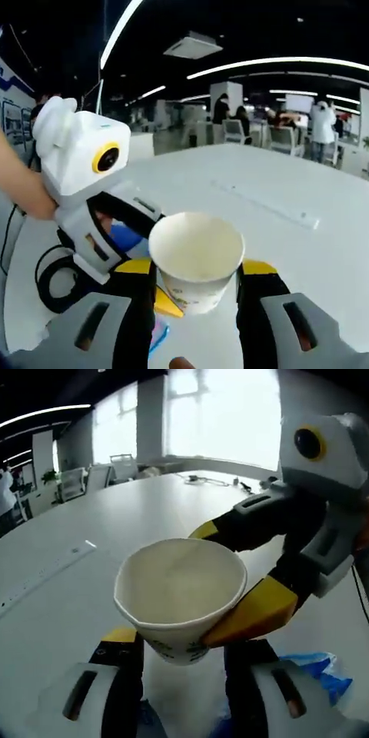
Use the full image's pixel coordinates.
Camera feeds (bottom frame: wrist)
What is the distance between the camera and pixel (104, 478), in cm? 135.1 centimetres, roughly.
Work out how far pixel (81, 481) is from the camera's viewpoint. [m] It's 2.354 metres away.
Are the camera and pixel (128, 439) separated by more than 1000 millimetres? yes
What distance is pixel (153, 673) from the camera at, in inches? Somewhere near 4.7 inches.
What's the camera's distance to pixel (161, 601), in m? It's about 0.096 metres away.
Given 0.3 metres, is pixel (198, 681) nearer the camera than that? yes
